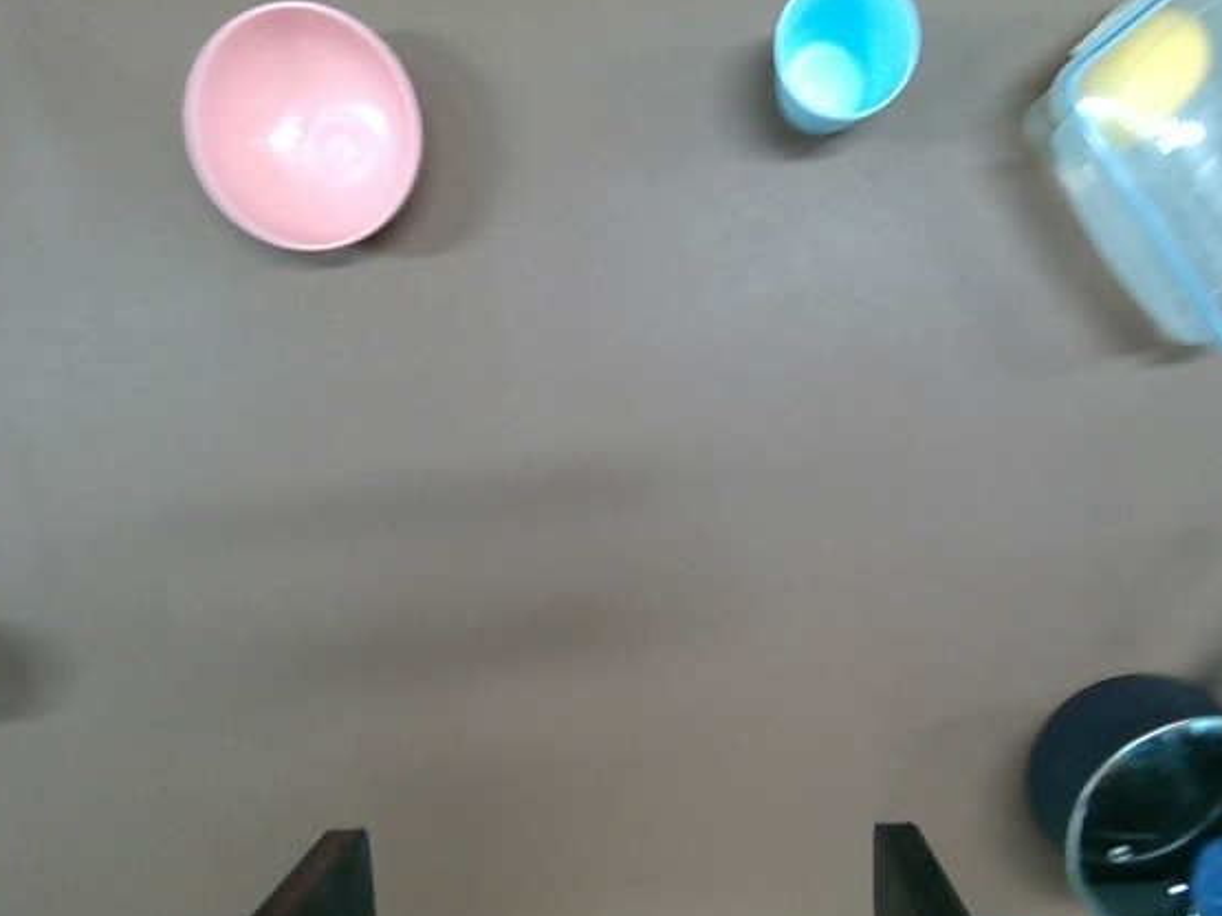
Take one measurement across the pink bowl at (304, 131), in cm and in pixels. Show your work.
Real span ≈ 13.5 cm
Edge pixels: (186, 126), (421, 126)
Span in the image = 421 - 186 = 235 px
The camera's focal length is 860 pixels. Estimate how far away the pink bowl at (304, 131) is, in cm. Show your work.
Depth = focal length × real span / span in the image = 860 × 13.5 / 235 = 49.4 cm
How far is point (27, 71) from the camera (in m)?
0.533
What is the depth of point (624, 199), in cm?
54.9
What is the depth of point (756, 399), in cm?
57.5
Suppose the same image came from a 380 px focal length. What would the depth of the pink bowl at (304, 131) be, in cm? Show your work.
Depth = focal length × real span / span in the image = 380 × 13.5 / 235 = 21.8 cm
